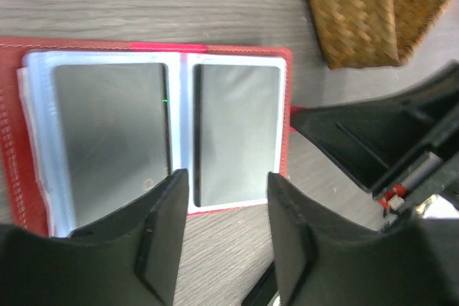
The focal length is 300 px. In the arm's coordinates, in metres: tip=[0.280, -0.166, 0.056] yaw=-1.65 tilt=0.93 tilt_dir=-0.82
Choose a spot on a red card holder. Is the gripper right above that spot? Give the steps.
Red card holder: pixel (3, 49)
Going straight down, the gripper lands at: (192, 163)
Gap right in the picture ≈ -0.077 m
Gap up in the picture ≈ 0.060 m
Picture right, in the arm's axes = (cos(yaw), sin(yaw)) = (cos(-1.65), sin(-1.65)) = (-0.079, -0.997)
Picture up, in the arm's axes = (-sin(yaw), cos(yaw)) = (0.997, -0.079)
Move = gap right × picture right + gap up × picture up = -0.077 × (-0.079, -0.997) + 0.060 × (0.997, -0.079) = (0.066, 0.072) m
Target = tip + move = (0.280, -0.166) + (0.066, 0.072) = (0.346, -0.094) m
Length of the move = √(0.066² + 0.072²) = 0.098 m
Lined up (within 0.02 m)? 0.098 ≥ 0.02, so no
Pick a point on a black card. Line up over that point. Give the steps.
Black card: pixel (109, 95)
Going straight down, the gripper lands at: (192, 163)
Gap right in the picture ≈ -0.040 m
Gap up in the picture ≈ 0.041 m
Picture right, in the arm's axes = (cos(yaw), sin(yaw)) = (cos(-1.65), sin(-1.65)) = (-0.079, -0.997)
Picture up, in the arm's axes = (-sin(yaw), cos(yaw)) = (0.997, -0.079)
Move = gap right × picture right + gap up × picture up = -0.040 × (-0.079, -0.997) + 0.041 × (0.997, -0.079) = (0.044, 0.037) m
Target = tip + move = (0.280, -0.166) + (0.044, 0.037) = (0.324, -0.129) m
Length of the move = √(0.044² + 0.037²) = 0.057 m
Lined up to begin with (within 0.02 m)? 0.057 ≥ 0.02, so no
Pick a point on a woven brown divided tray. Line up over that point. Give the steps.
Woven brown divided tray: pixel (376, 8)
Going straight down, the gripper lands at: (192, 163)
Gap right in the picture ≈ 0.120 m
Gap up in the picture ≈ 0.092 m
Picture right, in the arm's axes = (cos(yaw), sin(yaw)) = (cos(-1.65), sin(-1.65)) = (-0.079, -0.997)
Picture up, in the arm's axes = (-sin(yaw), cos(yaw)) = (0.997, -0.079)
Move = gap right × picture right + gap up × picture up = 0.120 × (-0.079, -0.997) + 0.092 × (0.997, -0.079) = (0.082, -0.127) m
Target = tip + move = (0.280, -0.166) + (0.082, -0.127) = (0.362, -0.293) m
Length of the move = √(0.082² + (-0.127)²) = 0.151 m
Lined up to begin with (within 0.02 m)? 0.151 ≥ 0.02, so no
